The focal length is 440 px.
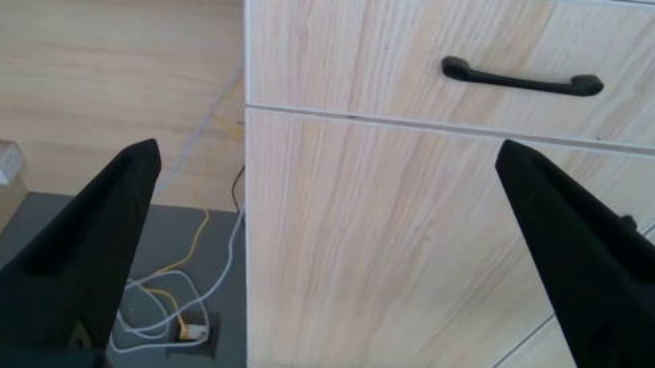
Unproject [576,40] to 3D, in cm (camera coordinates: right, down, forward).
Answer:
(17.8, -10.2, 32.8)

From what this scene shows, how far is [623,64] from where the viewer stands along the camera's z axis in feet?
1.12

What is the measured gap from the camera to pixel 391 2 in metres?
0.31

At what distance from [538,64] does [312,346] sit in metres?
0.59

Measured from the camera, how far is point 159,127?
1042 millimetres

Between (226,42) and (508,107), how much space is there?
0.65 meters

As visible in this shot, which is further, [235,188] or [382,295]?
[235,188]

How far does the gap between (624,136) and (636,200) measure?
97 millimetres

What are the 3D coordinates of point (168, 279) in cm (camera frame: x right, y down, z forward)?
(-40.1, 24.3, 111.3)

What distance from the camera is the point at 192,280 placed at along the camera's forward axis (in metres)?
1.12

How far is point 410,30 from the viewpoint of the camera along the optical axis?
12.74 inches

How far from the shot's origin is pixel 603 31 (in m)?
0.32

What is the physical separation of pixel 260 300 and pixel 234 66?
497mm

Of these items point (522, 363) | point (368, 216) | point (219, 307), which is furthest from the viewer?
point (219, 307)

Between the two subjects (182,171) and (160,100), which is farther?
(182,171)

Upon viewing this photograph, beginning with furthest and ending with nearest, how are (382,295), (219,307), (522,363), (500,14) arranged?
(219,307), (522,363), (382,295), (500,14)

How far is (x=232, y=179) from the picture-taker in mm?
1162

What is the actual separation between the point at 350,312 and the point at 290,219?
23.3 centimetres

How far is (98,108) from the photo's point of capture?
1.01 metres

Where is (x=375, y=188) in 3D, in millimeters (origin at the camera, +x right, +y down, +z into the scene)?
(47, 5, 452)

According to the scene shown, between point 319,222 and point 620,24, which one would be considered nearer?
point 620,24

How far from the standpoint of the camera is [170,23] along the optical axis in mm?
847

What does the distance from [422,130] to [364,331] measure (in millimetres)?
420
